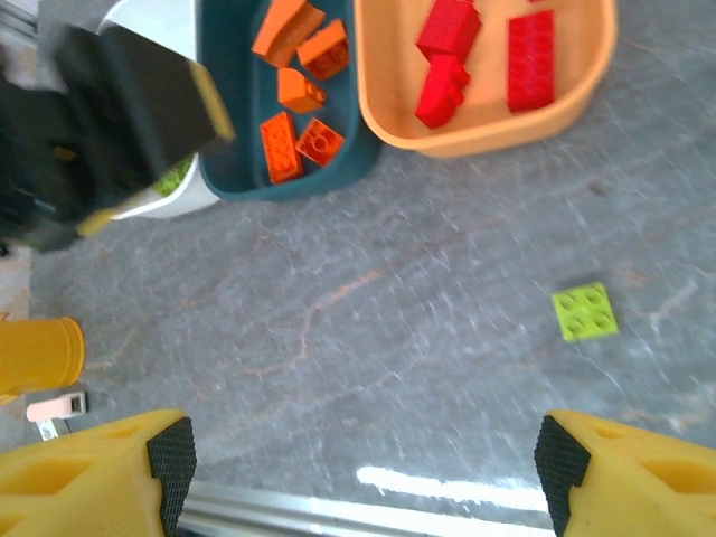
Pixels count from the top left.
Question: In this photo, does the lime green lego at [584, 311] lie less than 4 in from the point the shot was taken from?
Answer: no

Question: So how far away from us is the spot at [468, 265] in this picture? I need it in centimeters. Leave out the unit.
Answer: 33.7

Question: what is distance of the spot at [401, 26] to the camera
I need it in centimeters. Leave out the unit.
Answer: 37.3

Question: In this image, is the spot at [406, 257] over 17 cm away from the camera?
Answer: yes

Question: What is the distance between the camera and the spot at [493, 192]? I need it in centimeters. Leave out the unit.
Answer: 33.2

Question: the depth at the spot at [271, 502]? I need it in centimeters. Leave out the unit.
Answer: 40.5

